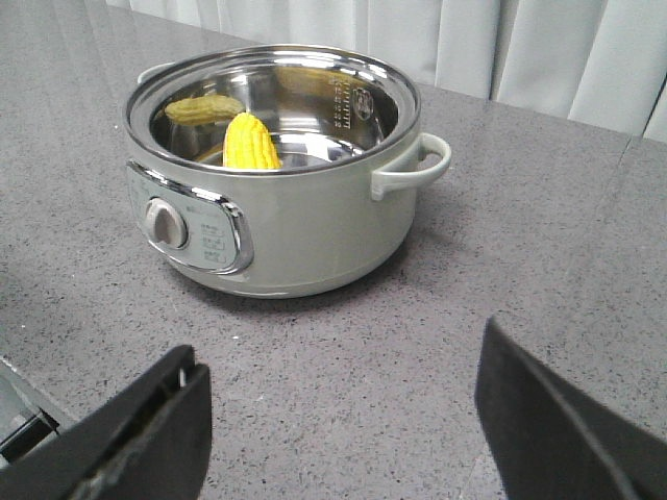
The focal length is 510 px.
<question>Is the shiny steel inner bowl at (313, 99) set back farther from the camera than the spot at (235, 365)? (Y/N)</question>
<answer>Y</answer>
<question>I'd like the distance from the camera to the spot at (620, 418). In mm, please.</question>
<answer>It's about 80 millimetres away.</answer>
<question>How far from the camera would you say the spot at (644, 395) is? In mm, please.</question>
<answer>Somewhere near 359 millimetres.</answer>
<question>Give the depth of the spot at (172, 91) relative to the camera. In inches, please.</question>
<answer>18.1 inches or so.</answer>
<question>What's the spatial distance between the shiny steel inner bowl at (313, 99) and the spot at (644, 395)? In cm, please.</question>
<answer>Close to 37.9 centimetres.</answer>
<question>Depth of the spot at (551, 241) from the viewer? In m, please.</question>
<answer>The camera is 0.491 metres from the spot at (551, 241).</answer>
